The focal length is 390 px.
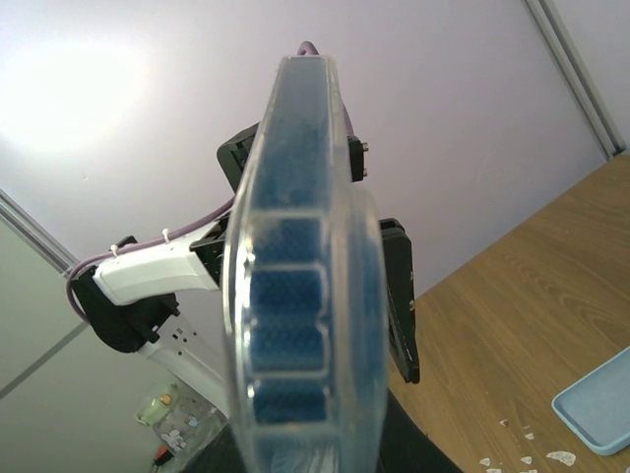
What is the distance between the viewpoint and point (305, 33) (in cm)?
69.4

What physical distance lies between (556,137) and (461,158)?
0.20m

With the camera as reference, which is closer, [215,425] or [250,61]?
[250,61]

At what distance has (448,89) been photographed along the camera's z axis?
2.411 feet

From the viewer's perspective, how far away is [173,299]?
525 mm

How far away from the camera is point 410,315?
191 mm

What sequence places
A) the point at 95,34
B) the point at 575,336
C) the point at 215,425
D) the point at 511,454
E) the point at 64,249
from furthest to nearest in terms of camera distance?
the point at 215,425 > the point at 64,249 > the point at 95,34 > the point at 575,336 > the point at 511,454

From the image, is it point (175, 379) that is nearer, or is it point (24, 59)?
point (24, 59)

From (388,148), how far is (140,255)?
518mm

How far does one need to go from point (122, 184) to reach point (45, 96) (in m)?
0.20

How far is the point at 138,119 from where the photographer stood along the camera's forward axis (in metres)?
0.73

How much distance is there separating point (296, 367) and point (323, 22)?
75.6 cm

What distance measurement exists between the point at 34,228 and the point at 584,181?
1.09m

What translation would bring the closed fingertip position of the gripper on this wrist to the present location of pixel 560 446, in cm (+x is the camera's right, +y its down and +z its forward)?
(25.8, 18.8, 30.8)

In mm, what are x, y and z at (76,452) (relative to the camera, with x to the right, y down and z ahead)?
(-620, 554, 983)

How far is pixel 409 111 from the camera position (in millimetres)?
744

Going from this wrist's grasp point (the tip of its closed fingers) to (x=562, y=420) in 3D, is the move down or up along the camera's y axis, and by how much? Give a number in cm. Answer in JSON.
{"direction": "down", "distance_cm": 16.9}

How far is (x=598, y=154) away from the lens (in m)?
0.78

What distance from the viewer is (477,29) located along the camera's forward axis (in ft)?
2.31

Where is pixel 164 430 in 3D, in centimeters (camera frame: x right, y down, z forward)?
(-33.2, 42.0, 83.6)

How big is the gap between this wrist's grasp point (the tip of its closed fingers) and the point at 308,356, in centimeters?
4.7

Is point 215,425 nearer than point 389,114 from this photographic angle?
No

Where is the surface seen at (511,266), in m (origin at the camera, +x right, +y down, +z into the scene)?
(0.345, 0.050, 0.678)

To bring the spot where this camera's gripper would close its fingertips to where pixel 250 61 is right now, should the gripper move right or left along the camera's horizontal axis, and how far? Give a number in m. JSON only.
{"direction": "left", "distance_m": 0.122}

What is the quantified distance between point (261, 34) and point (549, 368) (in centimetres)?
69.4

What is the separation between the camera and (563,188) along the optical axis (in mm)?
797

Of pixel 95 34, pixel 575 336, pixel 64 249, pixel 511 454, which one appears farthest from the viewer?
pixel 64 249
